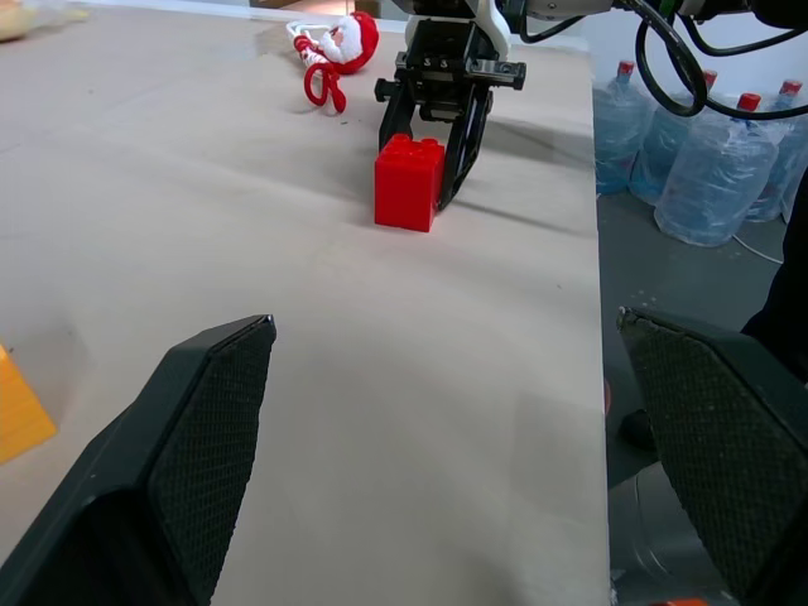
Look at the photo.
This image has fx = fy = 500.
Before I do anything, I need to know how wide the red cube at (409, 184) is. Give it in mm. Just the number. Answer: 35
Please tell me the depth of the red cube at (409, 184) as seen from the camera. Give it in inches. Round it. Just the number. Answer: 10
